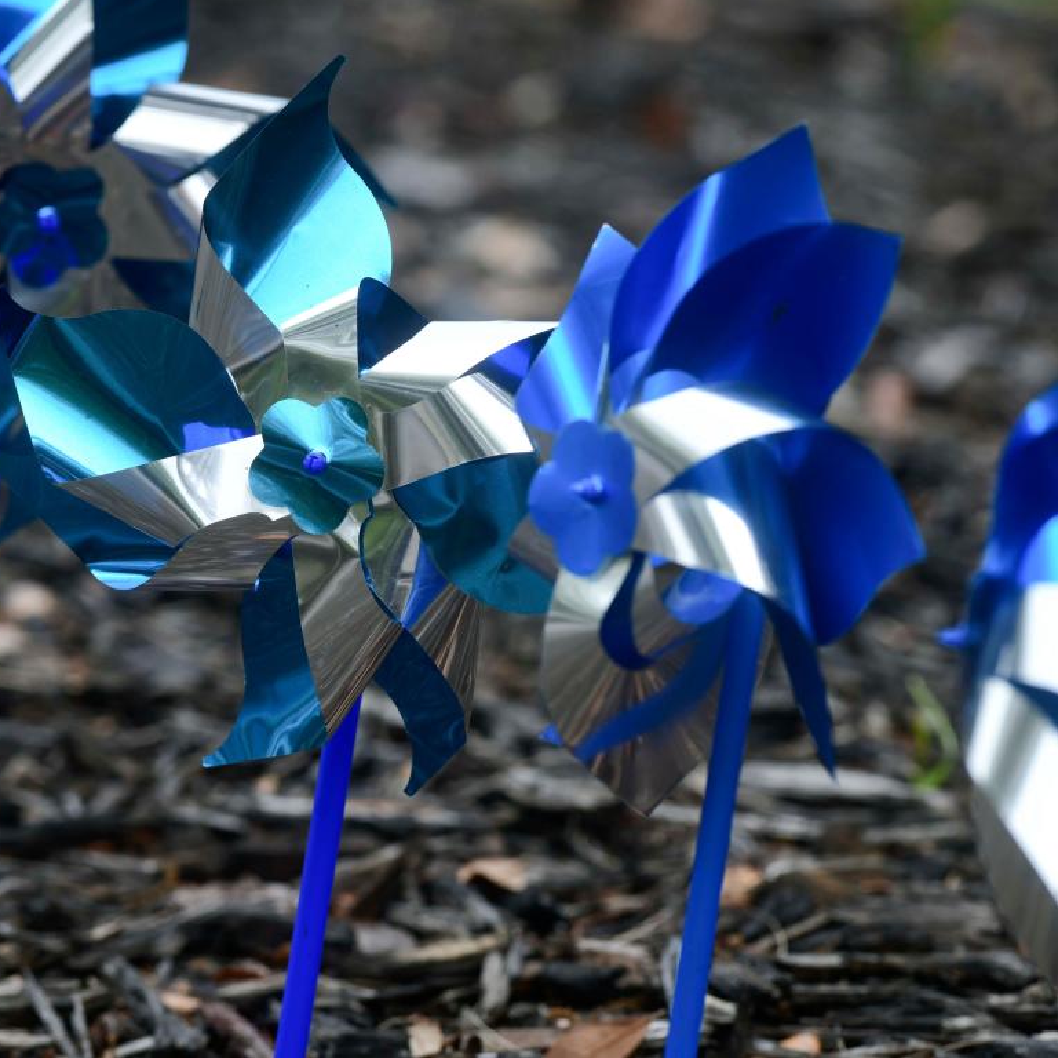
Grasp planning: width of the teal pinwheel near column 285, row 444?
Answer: 13.2 centimetres
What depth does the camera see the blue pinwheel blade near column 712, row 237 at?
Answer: 55.7 centimetres
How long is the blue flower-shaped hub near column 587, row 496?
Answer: 3.0 centimetres
